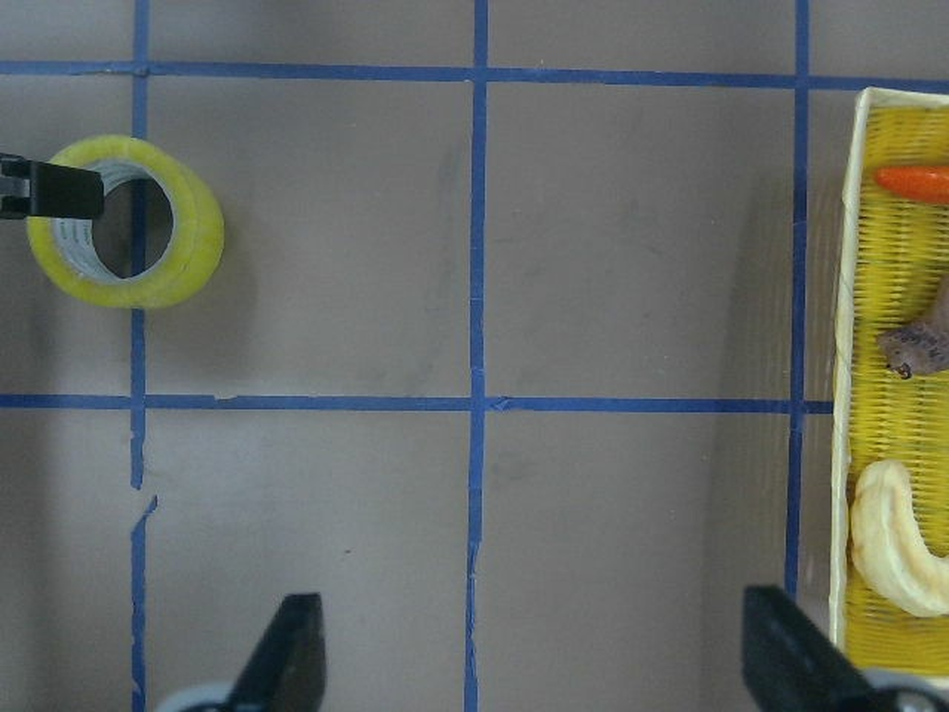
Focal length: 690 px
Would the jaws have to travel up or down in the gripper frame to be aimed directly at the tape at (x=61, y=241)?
up

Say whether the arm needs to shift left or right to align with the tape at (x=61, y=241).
left

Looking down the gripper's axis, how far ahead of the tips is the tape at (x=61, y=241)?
approximately 0.295 m

